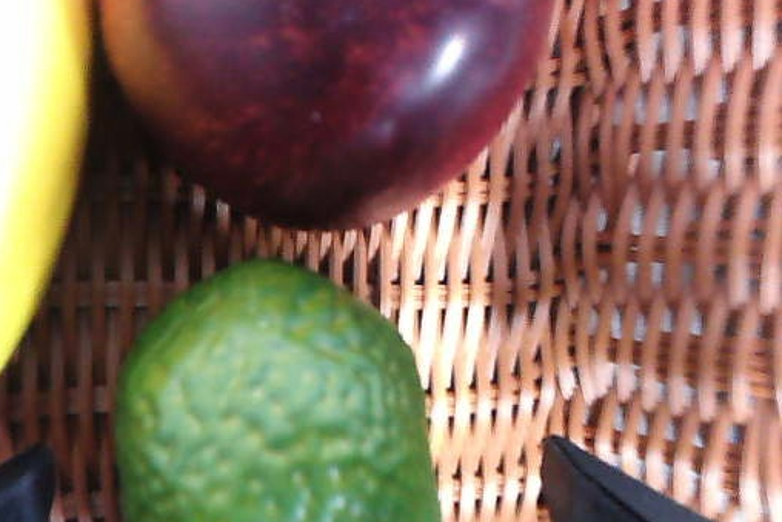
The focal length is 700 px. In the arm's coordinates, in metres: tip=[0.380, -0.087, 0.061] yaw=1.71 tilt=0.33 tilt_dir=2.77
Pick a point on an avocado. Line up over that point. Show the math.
Avocado: pixel (276, 385)
Spot straight below the gripper: (306, 459)
Gap right in the image ≈ -0.008 m
Gap up in the image ≈ 0.019 m
Image right, in the arm's axes = (cos(yaw), sin(yaw)) = (cos(1.71), sin(1.71)) = (-0.139, 0.990)
Image up, in the arm's axes = (-sin(yaw), cos(yaw)) = (-0.990, -0.139)
Move = gap right × image right + gap up × image up = -0.008 × (-0.139, 0.990) + 0.019 × (-0.990, -0.139) = (-0.018, -0.011) m
New position = tip + move = (0.380, -0.087) + (-0.018, -0.011) = (0.362, -0.098) m
Length of the move = √((-0.018)² + (-0.011)²) = 0.021 m
Already lined up (within 0.02 m)? 0.021 ≥ 0.02, so no
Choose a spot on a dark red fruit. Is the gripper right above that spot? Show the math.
Dark red fruit: pixel (320, 60)
Spot straight below the gripper: (306, 459)
Gap right in the image ≈ -0.003 m
Gap up in the image ≈ 0.061 m
Image right, in the arm's axes = (cos(yaw), sin(yaw)) = (cos(1.71), sin(1.71)) = (-0.139, 0.990)
Image up, in the arm's axes = (-sin(yaw), cos(yaw)) = (-0.990, -0.139)
Move = gap right × image right + gap up × image up = -0.003 × (-0.139, 0.990) + 0.061 × (-0.990, -0.139) = (-0.060, -0.011) m
New position = tip + move = (0.380, -0.087) + (-0.060, -0.011) = (0.320, -0.098) m
Length of the move = √((-0.060)² + (-0.011)²) = 0.061 m
Lined up (within 0.02 m)? 0.061 ≥ 0.02, so no
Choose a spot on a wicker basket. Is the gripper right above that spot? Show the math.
Wicker basket: pixel (598, 230)
Spot straight below the gripper: (306, 459)
Gap right in the image ≈ 0.066 m
Gap up in the image ≈ 0.040 m
Image right, in the arm's axes = (cos(yaw), sin(yaw)) = (cos(1.71), sin(1.71)) = (-0.139, 0.990)
Image up, in the arm's axes = (-sin(yaw), cos(yaw)) = (-0.990, -0.139)
Move = gap right × image right + gap up × image up = 0.066 × (-0.139, 0.990) + 0.040 × (-0.990, -0.139) = (-0.049, 0.060) m
New position = tip + move = (0.380, -0.087) + (-0.049, 0.060) = (0.331, -0.027) m
Length of the move = √((-0.049)² + 0.060²) = 0.077 m
Lined up (within 0.02 m)? 0.077 ≥ 0.02, so no
